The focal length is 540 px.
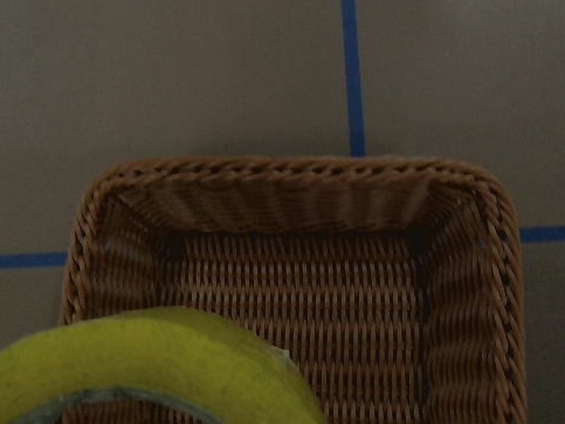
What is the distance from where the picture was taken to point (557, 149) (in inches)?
15.89

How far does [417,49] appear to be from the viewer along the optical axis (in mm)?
437

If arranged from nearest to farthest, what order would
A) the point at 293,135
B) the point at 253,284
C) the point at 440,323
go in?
the point at 440,323
the point at 253,284
the point at 293,135

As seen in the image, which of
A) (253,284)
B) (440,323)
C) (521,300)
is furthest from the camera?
(253,284)

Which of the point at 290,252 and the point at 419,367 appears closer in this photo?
the point at 419,367

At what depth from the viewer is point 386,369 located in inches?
13.85

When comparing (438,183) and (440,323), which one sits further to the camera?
(440,323)

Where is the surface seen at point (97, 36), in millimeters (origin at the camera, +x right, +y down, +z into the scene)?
(-161, -152, 471)

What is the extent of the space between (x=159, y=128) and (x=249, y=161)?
153 millimetres

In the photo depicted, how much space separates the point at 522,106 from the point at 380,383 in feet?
0.769

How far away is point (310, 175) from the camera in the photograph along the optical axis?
31.0 centimetres

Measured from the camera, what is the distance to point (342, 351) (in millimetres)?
356

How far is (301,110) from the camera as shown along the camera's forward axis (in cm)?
43.2

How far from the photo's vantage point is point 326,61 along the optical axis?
1.452 ft

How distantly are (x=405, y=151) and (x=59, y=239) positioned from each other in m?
0.275

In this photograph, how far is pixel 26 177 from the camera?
438mm

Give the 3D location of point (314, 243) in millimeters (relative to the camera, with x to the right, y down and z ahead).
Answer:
(22, 22, 377)

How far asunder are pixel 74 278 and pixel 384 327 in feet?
0.651

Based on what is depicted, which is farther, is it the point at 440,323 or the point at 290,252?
the point at 290,252

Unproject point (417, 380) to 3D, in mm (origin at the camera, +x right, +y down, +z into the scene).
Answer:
(86, 108, 349)

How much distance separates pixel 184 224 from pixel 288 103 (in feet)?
0.431

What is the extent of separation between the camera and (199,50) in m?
0.457
